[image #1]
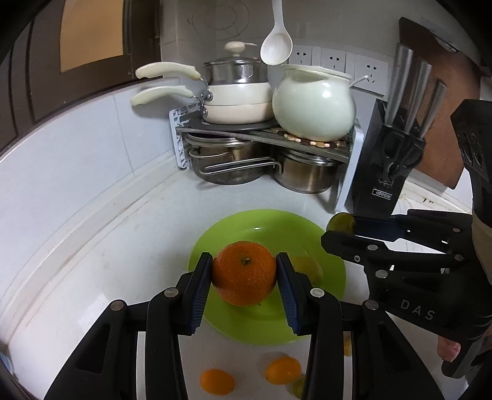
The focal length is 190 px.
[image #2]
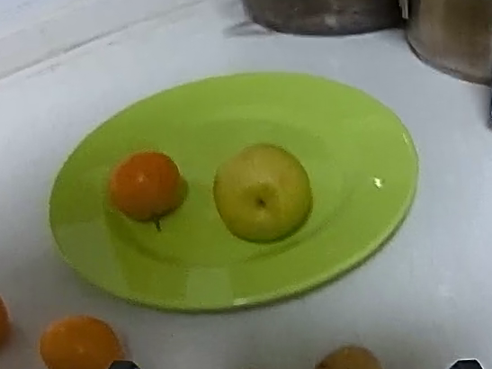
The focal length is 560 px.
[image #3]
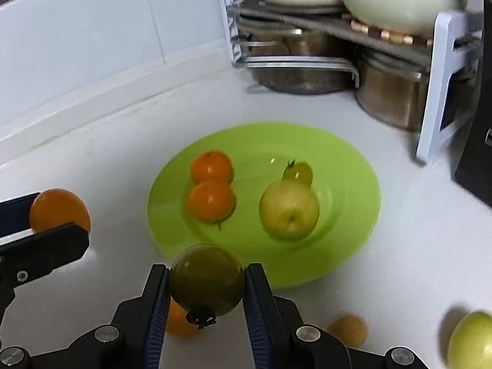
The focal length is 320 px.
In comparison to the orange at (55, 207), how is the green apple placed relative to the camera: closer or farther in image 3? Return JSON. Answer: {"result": "farther"}
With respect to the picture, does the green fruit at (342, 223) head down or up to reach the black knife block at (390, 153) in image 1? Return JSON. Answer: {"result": "up"}
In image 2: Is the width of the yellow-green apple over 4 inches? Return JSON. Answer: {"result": false}
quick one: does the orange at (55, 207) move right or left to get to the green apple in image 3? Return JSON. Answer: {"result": "right"}
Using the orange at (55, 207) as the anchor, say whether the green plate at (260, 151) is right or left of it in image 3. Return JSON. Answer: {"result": "right"}
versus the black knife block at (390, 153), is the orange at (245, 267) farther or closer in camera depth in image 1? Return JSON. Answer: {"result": "closer"}
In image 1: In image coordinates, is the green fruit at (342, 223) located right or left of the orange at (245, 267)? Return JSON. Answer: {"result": "right"}
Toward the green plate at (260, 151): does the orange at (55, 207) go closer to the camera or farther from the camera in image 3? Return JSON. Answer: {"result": "farther"}
